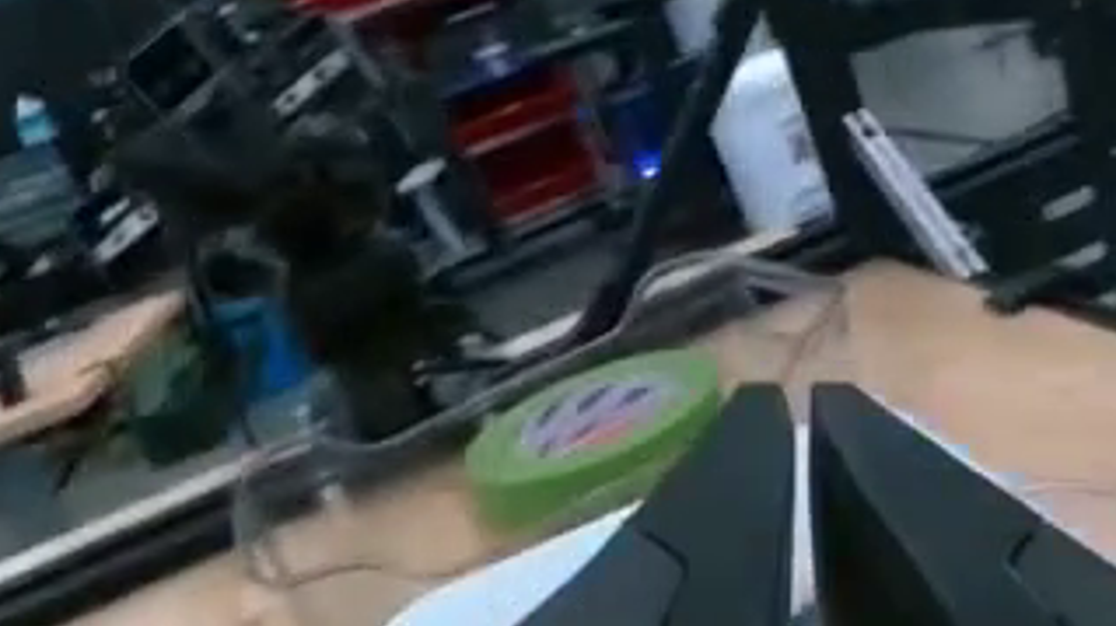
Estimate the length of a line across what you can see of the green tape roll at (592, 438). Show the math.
Physical span ≈ 11.6 cm
Edges: (474, 489), (718, 391)
Span in the image = sqrt((718 - 474)^2 + (489 - 391)^2) = 263 px
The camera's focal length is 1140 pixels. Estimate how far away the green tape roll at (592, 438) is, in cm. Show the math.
Depth = focal length * physical span / span in the image = 1140 * 11.6 / 263 = 50.3 cm
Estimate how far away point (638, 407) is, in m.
0.52
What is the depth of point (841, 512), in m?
0.09
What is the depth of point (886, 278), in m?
0.82
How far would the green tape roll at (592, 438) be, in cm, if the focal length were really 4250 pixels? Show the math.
Depth = focal length * physical span / span in the image = 4250 * 11.6 / 263 = 187.5 cm
